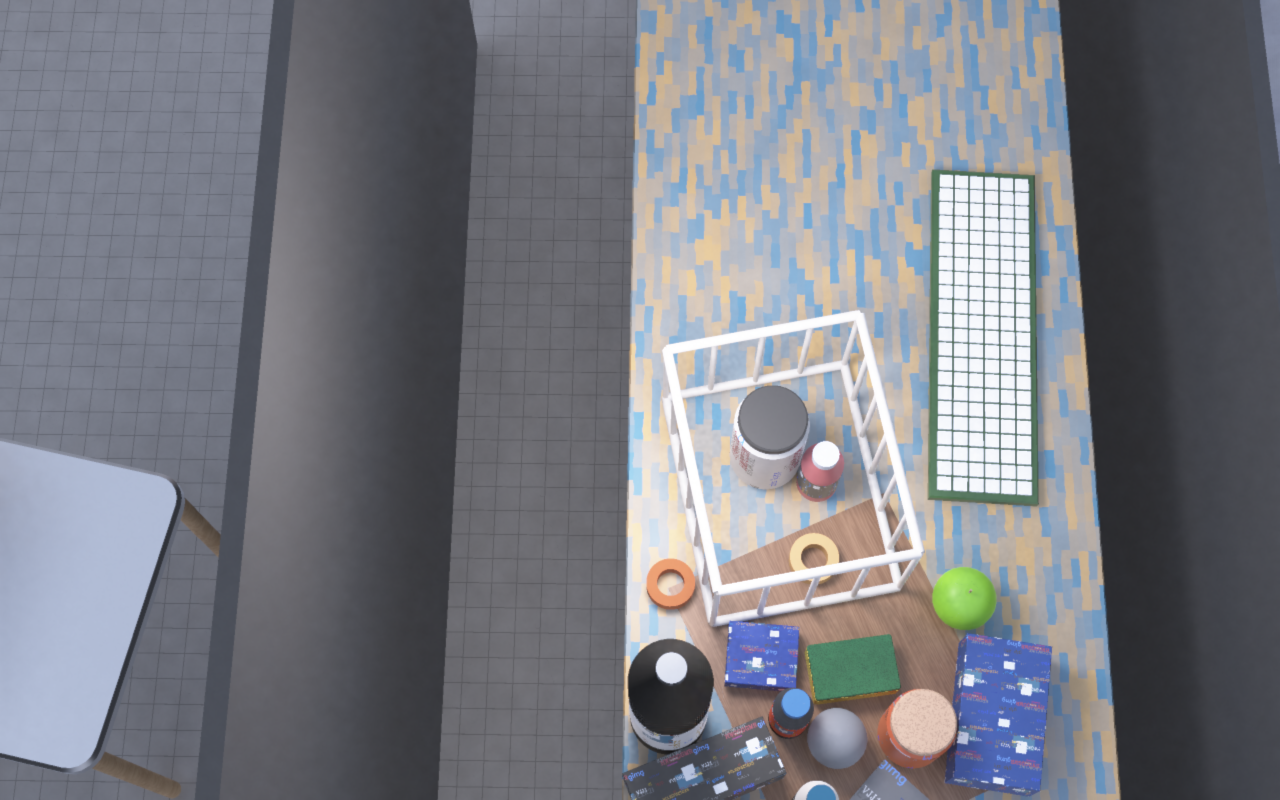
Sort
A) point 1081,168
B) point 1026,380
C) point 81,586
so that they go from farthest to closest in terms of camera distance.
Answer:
point 1081,168 > point 81,586 > point 1026,380

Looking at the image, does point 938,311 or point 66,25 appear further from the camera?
point 66,25

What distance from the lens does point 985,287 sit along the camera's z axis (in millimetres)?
2082

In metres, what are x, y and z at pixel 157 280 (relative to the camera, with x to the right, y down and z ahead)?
(-0.876, -0.217, 3.049)

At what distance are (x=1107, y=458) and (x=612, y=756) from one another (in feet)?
3.062

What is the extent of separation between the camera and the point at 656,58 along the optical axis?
2.206 m

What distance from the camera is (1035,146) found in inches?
85.06

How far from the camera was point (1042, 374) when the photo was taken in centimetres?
205.9

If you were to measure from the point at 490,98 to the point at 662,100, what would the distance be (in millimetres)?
1046

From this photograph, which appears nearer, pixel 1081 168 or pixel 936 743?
pixel 936 743

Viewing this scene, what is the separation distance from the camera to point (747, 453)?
190.4 centimetres

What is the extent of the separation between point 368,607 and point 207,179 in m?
1.333

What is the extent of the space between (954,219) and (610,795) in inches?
45.94

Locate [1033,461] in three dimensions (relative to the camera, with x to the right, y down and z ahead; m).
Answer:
(0.470, 0.073, 2.008)

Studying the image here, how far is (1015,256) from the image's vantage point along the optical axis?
6.874 feet

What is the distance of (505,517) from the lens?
2.901 meters

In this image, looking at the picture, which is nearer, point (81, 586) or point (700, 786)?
point (700, 786)

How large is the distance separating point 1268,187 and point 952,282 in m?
0.392

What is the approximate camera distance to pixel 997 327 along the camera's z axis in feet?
6.762

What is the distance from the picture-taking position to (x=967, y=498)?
199.4 centimetres

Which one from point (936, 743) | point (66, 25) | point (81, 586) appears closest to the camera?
point (936, 743)

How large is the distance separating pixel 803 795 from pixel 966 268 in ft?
2.295

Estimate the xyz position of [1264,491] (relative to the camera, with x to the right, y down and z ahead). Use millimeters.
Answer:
(687, 101, 1848)
